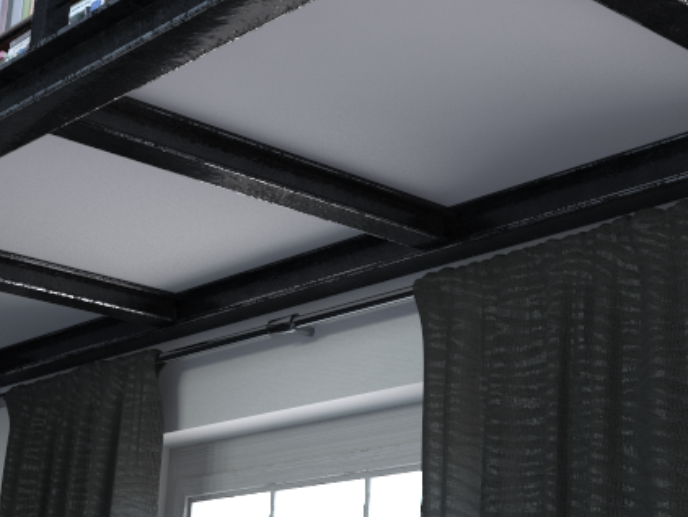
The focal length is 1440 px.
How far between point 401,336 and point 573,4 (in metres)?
1.08

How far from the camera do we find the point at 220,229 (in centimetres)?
287

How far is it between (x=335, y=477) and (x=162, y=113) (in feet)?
3.55

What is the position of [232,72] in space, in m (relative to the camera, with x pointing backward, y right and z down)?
(-2.15, -0.16, -0.28)

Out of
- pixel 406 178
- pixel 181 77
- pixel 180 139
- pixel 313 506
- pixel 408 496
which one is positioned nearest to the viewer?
pixel 181 77

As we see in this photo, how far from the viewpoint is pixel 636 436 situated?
222 cm

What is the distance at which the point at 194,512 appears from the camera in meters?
3.47

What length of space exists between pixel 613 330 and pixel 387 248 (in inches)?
26.3

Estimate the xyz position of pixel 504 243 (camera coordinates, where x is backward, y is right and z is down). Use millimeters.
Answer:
(-2631, 294, -27)

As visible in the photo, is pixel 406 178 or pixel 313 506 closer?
pixel 406 178

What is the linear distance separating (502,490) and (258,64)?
81cm

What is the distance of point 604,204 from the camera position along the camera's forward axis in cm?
240

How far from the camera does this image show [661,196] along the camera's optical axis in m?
2.35

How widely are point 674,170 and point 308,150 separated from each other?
0.61m

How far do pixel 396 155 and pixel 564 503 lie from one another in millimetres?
642

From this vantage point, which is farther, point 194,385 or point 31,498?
point 31,498

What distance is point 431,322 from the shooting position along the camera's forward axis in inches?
104

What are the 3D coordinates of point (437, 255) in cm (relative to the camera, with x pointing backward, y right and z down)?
(-272, 18, -1)

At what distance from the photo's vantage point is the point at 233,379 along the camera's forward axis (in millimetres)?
3228

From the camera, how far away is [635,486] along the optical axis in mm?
2205

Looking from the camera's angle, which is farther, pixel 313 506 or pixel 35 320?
pixel 35 320

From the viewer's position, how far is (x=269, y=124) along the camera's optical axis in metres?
2.34

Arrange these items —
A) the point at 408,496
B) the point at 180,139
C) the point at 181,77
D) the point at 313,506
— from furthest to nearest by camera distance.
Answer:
the point at 313,506 > the point at 408,496 > the point at 180,139 > the point at 181,77
